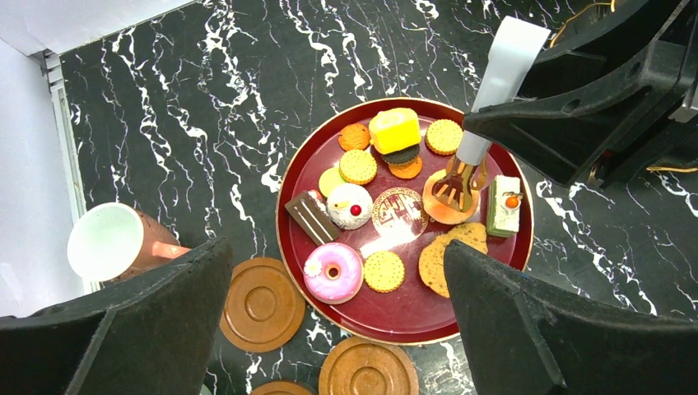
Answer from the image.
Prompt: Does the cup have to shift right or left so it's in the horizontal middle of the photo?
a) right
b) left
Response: a)

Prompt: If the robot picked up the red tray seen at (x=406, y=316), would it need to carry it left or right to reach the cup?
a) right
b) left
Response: b)

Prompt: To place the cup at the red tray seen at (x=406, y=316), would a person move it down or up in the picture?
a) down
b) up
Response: a)

